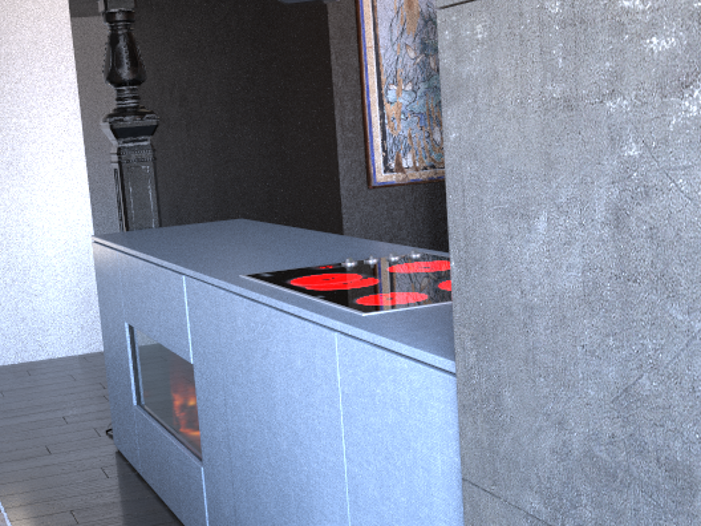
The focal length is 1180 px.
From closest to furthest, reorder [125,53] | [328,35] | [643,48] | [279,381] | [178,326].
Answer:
[643,48]
[279,381]
[178,326]
[125,53]
[328,35]

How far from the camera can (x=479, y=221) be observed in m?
1.60

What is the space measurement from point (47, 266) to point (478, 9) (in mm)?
5265

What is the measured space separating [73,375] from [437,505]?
4450mm

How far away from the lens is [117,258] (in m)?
4.01

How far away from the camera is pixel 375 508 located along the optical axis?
2091mm

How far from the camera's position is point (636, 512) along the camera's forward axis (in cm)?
134

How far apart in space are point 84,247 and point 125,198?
1.98 m

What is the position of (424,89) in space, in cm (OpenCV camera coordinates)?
(44, -103, 721)

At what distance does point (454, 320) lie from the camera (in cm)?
170

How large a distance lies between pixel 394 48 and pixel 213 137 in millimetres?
2739

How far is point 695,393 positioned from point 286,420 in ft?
4.54

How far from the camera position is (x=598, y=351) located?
4.52ft

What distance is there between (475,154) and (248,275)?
1360 millimetres

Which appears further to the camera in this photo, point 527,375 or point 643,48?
point 527,375

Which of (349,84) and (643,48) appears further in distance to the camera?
(349,84)

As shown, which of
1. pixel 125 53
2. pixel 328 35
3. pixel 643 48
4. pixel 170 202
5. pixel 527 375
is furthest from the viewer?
pixel 170 202

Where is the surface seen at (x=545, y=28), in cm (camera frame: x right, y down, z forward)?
(22, -27, 141)

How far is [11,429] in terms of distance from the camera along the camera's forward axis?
16.2 feet

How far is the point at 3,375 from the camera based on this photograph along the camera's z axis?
6134 mm

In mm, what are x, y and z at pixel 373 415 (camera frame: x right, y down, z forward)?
(40, 265, 2049)

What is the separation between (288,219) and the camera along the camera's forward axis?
8023mm

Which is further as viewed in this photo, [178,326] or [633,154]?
[178,326]
